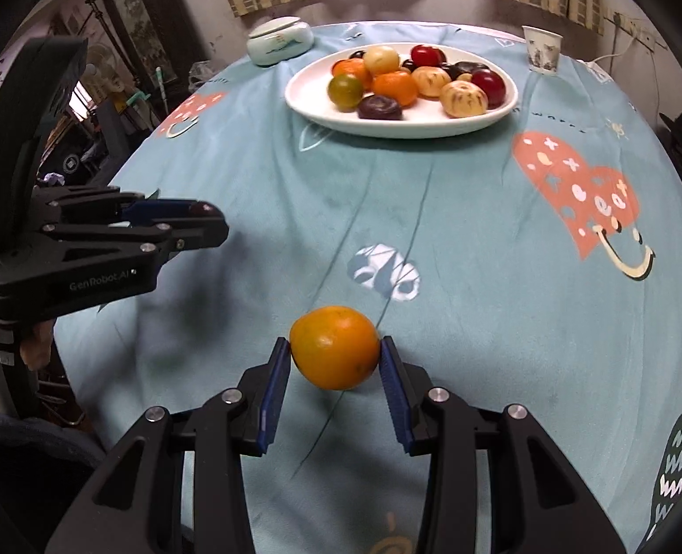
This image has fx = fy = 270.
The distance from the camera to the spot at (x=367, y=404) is 132 mm.
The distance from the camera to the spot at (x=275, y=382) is 86 mm.
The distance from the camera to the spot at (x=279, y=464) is 123 mm.
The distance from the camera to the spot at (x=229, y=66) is 446 mm.
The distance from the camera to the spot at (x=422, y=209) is 178 mm.
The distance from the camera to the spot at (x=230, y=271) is 188 mm.
